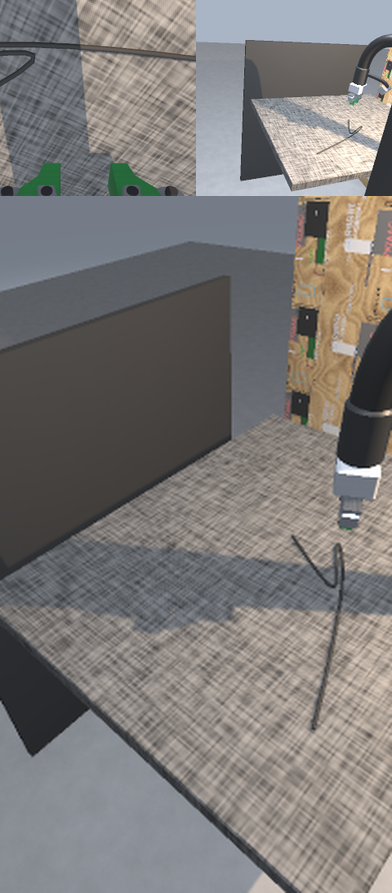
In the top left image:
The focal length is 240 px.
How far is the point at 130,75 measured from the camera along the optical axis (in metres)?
0.261

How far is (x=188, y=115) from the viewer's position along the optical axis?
0.297 m

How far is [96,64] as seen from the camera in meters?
0.250

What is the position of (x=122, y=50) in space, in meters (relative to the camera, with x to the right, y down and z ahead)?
(0.023, -0.045, 0.241)

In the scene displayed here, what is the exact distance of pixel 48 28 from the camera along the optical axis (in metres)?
0.225

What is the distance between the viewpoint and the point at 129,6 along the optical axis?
226 millimetres

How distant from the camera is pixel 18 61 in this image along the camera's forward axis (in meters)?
0.237

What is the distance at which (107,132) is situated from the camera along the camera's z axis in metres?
0.296

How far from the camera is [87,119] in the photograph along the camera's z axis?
0.929 feet

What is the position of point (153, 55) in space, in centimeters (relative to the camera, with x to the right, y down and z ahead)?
(5.3, -4.1, 24.8)

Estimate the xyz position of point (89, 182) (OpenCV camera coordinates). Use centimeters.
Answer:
(-1.2, 11.8, 33.8)

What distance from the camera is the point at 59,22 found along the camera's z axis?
0.735 feet
